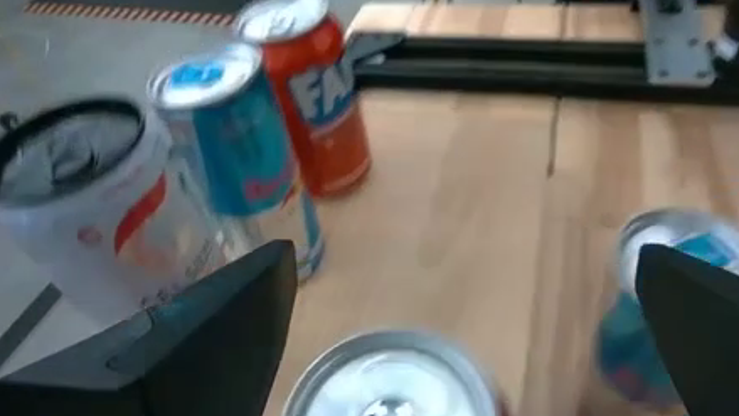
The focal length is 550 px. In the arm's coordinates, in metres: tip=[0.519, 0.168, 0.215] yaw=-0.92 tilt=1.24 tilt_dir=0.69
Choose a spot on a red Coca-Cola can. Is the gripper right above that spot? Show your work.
Red Coca-Cola can: pixel (398, 406)
Going straight down, the gripper lands at: (480, 385)
Gap right in the picture ≈ -0.021 m
Gap up in the picture ≈ -0.004 m
Picture right, in the arm's axes = (cos(yaw), sin(yaw)) = (cos(-0.92), sin(-0.92)) = (0.606, -0.796)
Picture up, in the arm's axes = (-sin(yaw), cos(yaw)) = (0.796, 0.606)
Move = gap right × picture right + gap up × picture up = -0.021 × (0.606, -0.796) + (-0.004) × (0.796, 0.606) = (-0.016, 0.014) m
Goal = tip + move = (0.519, 0.168) + (-0.016, 0.014) = (0.503, 0.182) m
Length of the move = √((-0.016)² + 0.014²) = 0.021 m
Lined up (within 0.02 m)? 0.021 ≥ 0.02, so no
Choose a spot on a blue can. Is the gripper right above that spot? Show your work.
Blue can: pixel (209, 91)
Going straight down, the gripper lands at: (480, 385)
Gap right in the picture ≈ -0.106 m
Gap up in the picture ≈ 0.132 m
Picture right, in the arm's axes = (cos(yaw), sin(yaw)) = (cos(-0.92), sin(-0.92)) = (0.606, -0.796)
Picture up, in the arm's axes = (-sin(yaw), cos(yaw)) = (0.796, 0.606)
Move = gap right × picture right + gap up × picture up = -0.106 × (0.606, -0.796) + 0.132 × (0.796, 0.606) = (0.041, 0.164) m
Goal = tip + move = (0.519, 0.168) + (0.041, 0.164) = (0.560, 0.332) m
Length of the move = √(0.041² + 0.164²) = 0.169 m
Lined up (within 0.02 m)? 0.169 ≥ 0.02, so no
